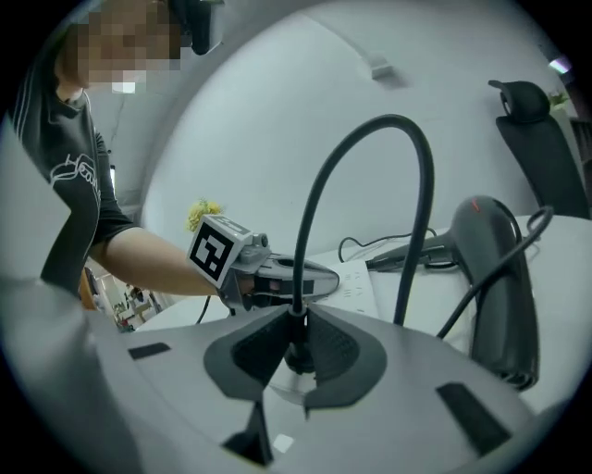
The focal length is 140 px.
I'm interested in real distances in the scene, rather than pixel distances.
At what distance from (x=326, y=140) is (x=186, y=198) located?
3.538ft

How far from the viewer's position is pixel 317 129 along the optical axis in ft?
1.449

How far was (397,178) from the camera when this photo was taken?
0.375 meters

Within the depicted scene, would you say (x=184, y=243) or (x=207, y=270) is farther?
(x=184, y=243)

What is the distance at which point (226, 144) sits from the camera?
2.080 ft

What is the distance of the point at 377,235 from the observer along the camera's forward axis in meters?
0.436

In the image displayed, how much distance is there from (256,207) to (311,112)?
1.517 feet

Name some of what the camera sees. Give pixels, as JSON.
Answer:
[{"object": "cord", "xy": [389, 119]}, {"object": "plug", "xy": [297, 356]}]

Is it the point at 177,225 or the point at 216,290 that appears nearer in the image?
the point at 216,290

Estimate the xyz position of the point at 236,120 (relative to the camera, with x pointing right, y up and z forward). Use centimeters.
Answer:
(-32.6, 61.9, 57.8)

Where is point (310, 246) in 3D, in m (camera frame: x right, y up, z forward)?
(0.049, -0.035, 0.546)

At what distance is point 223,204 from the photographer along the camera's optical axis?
0.714 m

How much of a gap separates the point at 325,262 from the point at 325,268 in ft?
0.723

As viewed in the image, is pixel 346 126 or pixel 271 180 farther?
pixel 271 180

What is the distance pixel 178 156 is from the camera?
2.915 ft

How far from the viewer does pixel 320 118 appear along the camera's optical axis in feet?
1.403

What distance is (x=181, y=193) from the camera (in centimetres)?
93.0

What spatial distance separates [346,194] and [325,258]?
0.229 metres
